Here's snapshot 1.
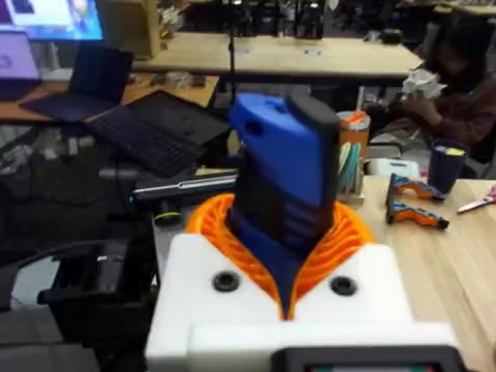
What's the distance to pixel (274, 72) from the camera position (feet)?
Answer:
5.9 feet
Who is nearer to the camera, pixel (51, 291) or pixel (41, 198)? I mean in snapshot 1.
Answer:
Pixel (51, 291)
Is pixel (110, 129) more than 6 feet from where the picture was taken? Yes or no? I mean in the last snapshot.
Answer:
No
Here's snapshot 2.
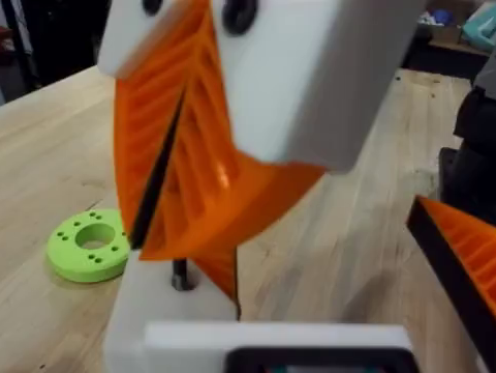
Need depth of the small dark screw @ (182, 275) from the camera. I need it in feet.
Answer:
0.4 feet
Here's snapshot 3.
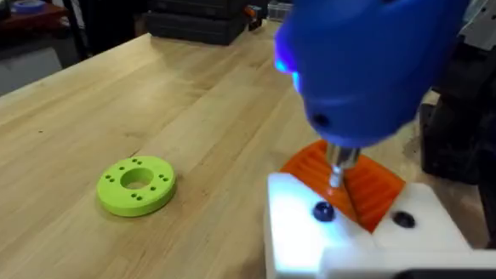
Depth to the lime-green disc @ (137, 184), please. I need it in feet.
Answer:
1.3 feet
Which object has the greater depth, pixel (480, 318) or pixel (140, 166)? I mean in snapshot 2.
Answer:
Pixel (480, 318)
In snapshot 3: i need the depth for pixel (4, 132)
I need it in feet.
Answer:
1.6 feet
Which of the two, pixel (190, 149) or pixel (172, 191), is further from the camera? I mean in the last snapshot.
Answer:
Pixel (190, 149)
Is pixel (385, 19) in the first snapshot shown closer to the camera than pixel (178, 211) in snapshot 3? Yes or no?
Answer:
No
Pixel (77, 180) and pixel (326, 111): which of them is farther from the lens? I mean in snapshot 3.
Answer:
Pixel (77, 180)
